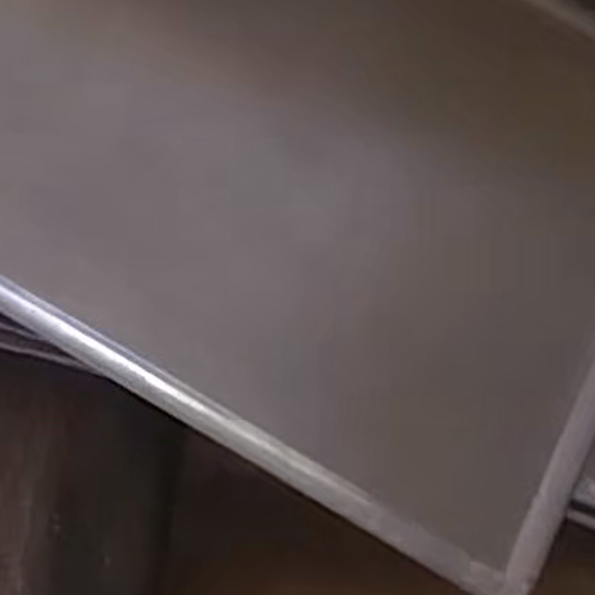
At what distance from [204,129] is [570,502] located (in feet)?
0.907

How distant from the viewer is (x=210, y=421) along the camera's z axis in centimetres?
50.8

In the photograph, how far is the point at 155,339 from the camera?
53.0cm

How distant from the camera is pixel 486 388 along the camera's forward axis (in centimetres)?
54.7

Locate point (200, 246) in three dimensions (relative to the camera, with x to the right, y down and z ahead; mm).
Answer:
(-54, -28, 538)

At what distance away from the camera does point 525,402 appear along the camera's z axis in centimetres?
54.5

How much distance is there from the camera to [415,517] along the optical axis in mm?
533

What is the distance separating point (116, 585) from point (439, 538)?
0.566ft

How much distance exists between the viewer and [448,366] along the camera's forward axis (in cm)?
55.0

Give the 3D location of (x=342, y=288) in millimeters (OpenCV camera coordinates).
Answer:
(23, -5, 550)

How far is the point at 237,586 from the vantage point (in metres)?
0.593

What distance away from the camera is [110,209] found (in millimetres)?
528

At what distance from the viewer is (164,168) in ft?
1.757

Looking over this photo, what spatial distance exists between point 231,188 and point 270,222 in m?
0.029

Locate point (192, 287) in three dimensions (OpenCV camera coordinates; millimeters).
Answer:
(-58, -6, 537)
